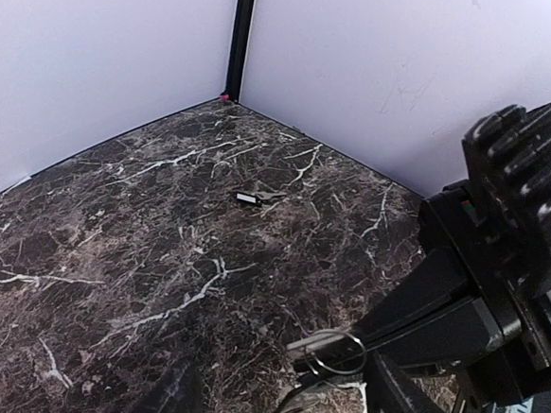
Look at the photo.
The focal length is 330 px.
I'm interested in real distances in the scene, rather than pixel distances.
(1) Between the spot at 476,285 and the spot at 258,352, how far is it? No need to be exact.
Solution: Approximately 27 cm.
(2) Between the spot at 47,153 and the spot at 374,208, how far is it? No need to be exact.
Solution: Approximately 60 cm.
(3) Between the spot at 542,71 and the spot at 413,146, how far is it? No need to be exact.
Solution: Approximately 32 cm.
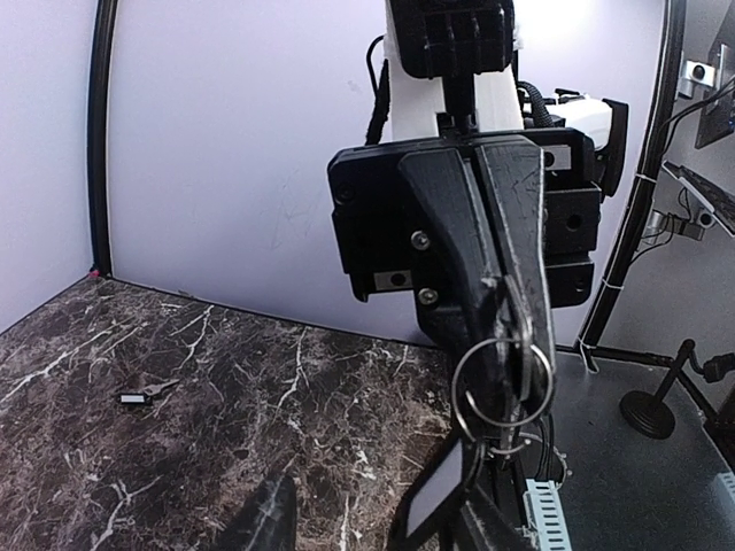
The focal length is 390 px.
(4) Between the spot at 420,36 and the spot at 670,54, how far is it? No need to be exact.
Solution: Approximately 68 cm.
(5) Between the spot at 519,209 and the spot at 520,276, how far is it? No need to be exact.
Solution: Approximately 2 cm.
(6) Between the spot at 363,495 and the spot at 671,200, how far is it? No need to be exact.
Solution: Approximately 71 cm.
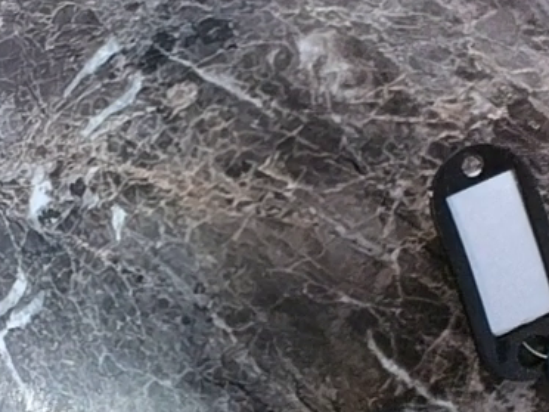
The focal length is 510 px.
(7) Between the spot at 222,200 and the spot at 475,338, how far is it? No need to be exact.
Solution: Approximately 6 cm.
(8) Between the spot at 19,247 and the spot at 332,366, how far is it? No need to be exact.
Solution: Approximately 10 cm.
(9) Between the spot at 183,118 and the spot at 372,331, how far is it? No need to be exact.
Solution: Approximately 7 cm.
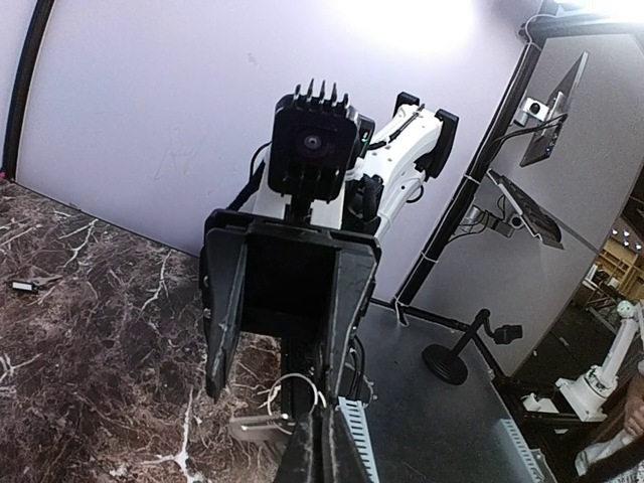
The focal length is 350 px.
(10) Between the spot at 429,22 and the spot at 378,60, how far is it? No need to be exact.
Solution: Approximately 14 cm.
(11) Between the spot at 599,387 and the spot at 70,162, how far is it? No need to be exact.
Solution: Approximately 141 cm.
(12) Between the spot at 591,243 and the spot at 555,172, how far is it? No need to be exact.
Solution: Approximately 40 cm.
